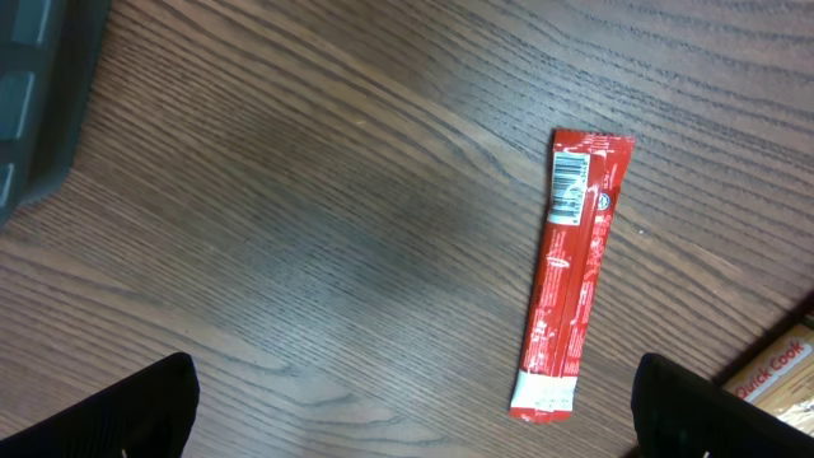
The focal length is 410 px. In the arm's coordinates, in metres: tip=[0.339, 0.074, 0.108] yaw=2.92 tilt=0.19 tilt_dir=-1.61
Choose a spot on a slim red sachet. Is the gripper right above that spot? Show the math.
Slim red sachet: pixel (592, 154)
Where the gripper would land: (416, 234)
Gap right in the picture ~ 0.080 m
Gap up in the picture ~ 0.042 m
Picture right, in the arm's axes = (cos(yaw), sin(yaw)) = (cos(2.92), sin(2.92)) = (-0.976, 0.220)
Picture up, in the arm's axes = (-sin(yaw), cos(yaw)) = (-0.220, -0.976)
Move = gap right * picture right + gap up * picture up = 0.080 * (-0.976, 0.220) + 0.042 * (-0.220, -0.976) = (-0.087, -0.023) m
New position = tip + move = (0.339, 0.074) + (-0.087, -0.023) = (0.252, 0.051) m
Length of the move = sqrt((-0.087)**2 + (-0.023)**2) = 0.090 m
Lined up (within 0.02 m)? 0.090 >= 0.02, so no
